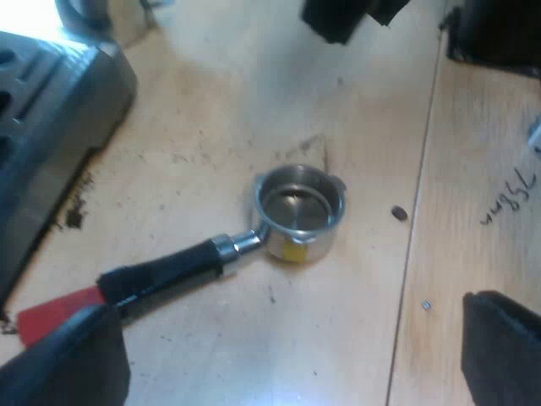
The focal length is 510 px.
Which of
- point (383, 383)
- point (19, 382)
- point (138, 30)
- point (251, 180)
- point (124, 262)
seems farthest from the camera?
point (138, 30)

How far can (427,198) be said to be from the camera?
0.376 meters

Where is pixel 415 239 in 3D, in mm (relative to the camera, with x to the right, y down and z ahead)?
(96, 17, 357)

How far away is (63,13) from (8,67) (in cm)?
10.5

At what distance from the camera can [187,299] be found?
325 millimetres

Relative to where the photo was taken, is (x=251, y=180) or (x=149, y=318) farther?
(x=251, y=180)

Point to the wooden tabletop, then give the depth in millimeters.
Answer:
[211,101], 419 millimeters

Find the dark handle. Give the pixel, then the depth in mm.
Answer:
[169,269], 309 mm

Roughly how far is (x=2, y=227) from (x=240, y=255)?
13.7 centimetres

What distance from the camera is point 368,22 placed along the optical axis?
0.484 metres

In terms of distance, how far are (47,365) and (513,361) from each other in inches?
3.31

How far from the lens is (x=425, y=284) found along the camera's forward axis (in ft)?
1.113

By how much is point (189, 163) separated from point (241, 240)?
0.089 m

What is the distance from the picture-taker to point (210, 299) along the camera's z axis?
32.6cm

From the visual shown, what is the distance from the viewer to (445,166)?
39.4 cm

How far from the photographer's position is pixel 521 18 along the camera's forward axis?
409 mm

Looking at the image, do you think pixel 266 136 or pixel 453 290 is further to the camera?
pixel 266 136

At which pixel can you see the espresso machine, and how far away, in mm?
(51,110), 331 mm

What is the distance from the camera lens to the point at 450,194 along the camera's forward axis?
380mm

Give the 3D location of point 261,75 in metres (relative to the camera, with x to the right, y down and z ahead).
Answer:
(-0.013, -0.120, 0.438)
